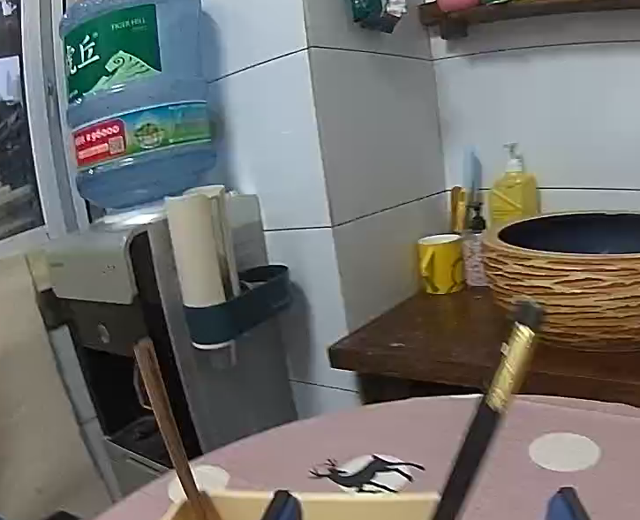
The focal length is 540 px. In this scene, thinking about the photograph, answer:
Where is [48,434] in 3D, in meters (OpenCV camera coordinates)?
(-0.565, 0.318, 0.965)

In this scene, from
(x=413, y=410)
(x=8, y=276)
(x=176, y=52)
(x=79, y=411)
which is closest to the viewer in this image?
(x=413, y=410)

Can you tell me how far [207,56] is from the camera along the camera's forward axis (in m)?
0.976

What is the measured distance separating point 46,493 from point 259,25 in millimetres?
967

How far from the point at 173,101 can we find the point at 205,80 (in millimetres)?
106

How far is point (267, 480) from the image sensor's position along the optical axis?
1.711ft

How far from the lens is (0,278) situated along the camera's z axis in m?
0.918

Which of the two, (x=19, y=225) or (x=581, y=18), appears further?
(x=19, y=225)

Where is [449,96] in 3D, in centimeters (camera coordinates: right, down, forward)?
(26.5, -36.1, 112.2)

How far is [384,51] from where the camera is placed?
98.7 cm

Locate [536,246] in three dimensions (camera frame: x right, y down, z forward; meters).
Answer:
(0.367, -0.030, 0.881)

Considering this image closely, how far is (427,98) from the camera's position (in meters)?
1.112

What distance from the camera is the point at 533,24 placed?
3.169 feet

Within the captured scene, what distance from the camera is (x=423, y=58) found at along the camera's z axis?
3.591 ft

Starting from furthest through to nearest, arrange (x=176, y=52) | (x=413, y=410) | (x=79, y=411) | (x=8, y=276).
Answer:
1. (x=79, y=411)
2. (x=8, y=276)
3. (x=176, y=52)
4. (x=413, y=410)

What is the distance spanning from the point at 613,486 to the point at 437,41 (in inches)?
38.73

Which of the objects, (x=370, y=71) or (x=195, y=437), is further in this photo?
(x=370, y=71)

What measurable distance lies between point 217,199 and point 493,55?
0.653 metres

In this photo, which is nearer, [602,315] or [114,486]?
[602,315]

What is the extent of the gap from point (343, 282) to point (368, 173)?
8.02 inches

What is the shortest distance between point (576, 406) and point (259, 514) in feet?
1.415

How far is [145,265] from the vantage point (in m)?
0.794

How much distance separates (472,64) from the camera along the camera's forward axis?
1.071 metres
